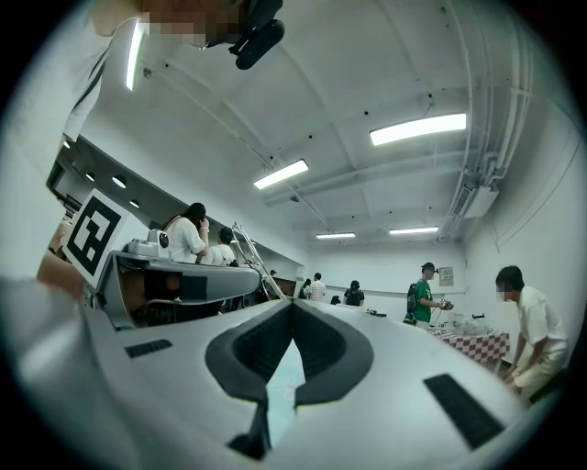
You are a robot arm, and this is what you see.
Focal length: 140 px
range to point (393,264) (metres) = 3.74
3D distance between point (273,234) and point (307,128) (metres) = 3.43
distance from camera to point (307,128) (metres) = 2.30
